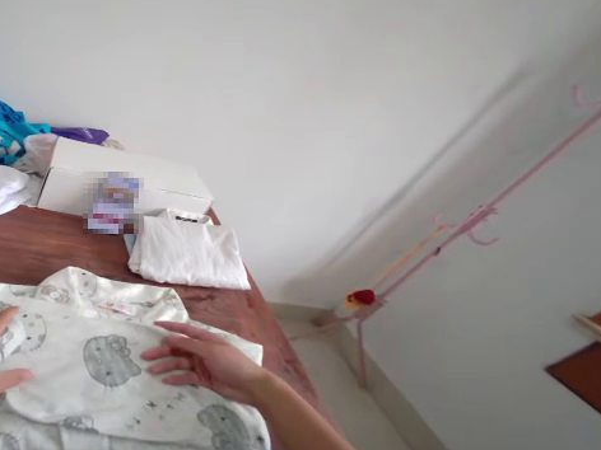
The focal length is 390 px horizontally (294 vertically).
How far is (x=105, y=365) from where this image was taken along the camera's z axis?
43.1 centimetres

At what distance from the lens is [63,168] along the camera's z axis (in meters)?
0.618

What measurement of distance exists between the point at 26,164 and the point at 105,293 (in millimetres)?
470

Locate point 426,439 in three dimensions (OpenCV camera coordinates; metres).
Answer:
(0.380, 0.974, 1.722)

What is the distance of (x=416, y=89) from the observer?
1.345 m

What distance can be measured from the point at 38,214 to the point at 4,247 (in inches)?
5.93

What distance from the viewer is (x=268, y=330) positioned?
0.691 meters

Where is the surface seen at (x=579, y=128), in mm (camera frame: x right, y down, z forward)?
(688, -353, 1411)

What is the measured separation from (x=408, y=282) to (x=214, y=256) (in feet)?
3.843

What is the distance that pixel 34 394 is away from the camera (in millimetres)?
358

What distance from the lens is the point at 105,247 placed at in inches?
25.83

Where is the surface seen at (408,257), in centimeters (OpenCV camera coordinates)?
(35.5, 15.3, 173.8)

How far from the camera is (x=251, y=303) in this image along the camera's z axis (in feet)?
2.422

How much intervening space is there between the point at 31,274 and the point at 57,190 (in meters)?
0.232

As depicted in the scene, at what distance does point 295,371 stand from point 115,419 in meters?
0.302

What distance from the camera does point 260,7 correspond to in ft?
3.490

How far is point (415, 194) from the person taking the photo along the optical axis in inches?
64.15
